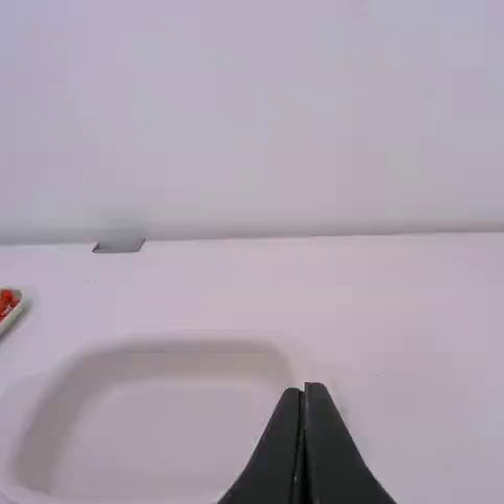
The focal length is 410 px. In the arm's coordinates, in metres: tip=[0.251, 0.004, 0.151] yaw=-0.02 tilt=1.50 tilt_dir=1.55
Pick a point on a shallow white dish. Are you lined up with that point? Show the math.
Shallow white dish: pixel (144, 422)
Where the gripper would land if lowered straight down: below the picture
Offset right in the picture ≈ -0.128 m
Offset up in the picture ≈ 0.144 m
Picture right, in the arm's axes = (cos(yaw), sin(yaw)) = (cos(-0.02), sin(-0.02)) = (1.000, -0.020)
Picture up, in the arm's axes = (-sin(yaw), cos(yaw)) = (0.020, 1.000)
Move = offset right · picture right + offset up · picture up = -0.128 · (1.000, -0.020) + 0.144 · (0.020, 1.000) = (-0.125, 0.147) m
New position = tip + move = (0.251, 0.004) + (-0.125, 0.147) = (0.126, 0.151) m
Length of the move = √((-0.125)² + 0.147²) = 0.193 m
Lined up (within 0.02 m)? 0.193 ≥ 0.02, so no
